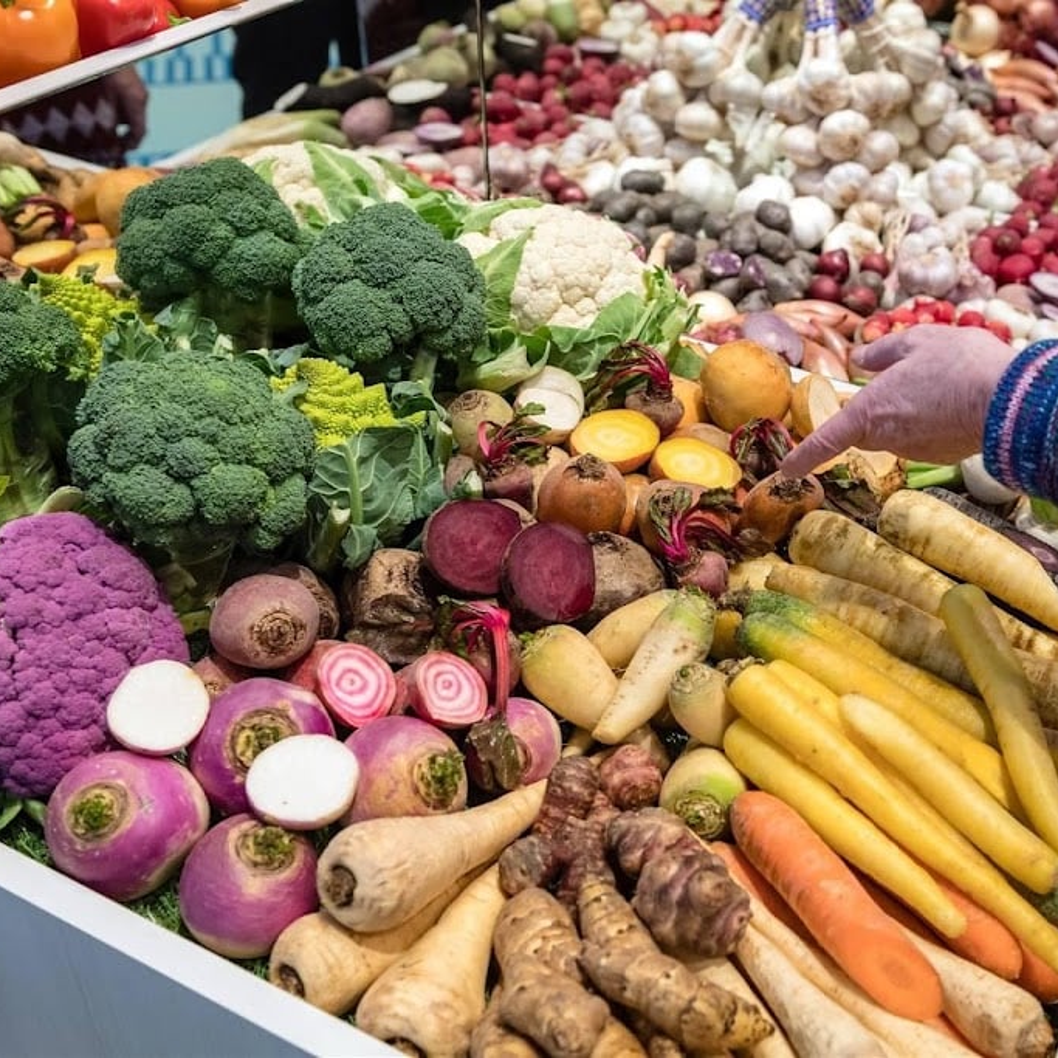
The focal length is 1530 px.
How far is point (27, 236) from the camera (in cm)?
118.0
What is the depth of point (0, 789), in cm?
71.7
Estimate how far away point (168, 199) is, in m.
0.907
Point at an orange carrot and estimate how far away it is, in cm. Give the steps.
Position in the image: (835, 906)
Opposite edges: (739, 796), (934, 1016)
Span in pixels = √((934 - 739)² + (1016 - 796)²) = 294 px
True span ≈ 13.4 cm
Depth = focal length · true span / span in pixels = 1530 · 13.4 / 294 = 69.7 cm
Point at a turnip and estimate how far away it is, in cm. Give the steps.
Position in the image: (124, 821)
Opposite edges: (47, 846), (205, 796)
Span in pixels = √((205 - 47)² + (846 - 796)²) = 166 px
True span ≈ 7.4 cm
Depth = focal length · true span / span in pixels = 1530 · 7.4 / 166 = 68.2 cm
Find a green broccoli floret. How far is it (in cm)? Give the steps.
Position in the image: (191, 456)
Opposite edges: (78, 414), (302, 493)
Span in pixels = √((302 - 78)² + (493 - 414)²) = 238 px
True span ≈ 11.7 cm
Depth = focal length · true span / span in pixels = 1530 · 11.7 / 238 = 75.2 cm
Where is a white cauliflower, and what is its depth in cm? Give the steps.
Position in the image: (564, 264)
Opposite edges: (459, 239), (643, 284)
Span in pixels = √((643 - 459)² + (284 - 239)²) = 189 px
True span ≈ 12.8 cm
Depth = focal length · true span / span in pixels = 1530 · 12.8 / 189 = 103.6 cm
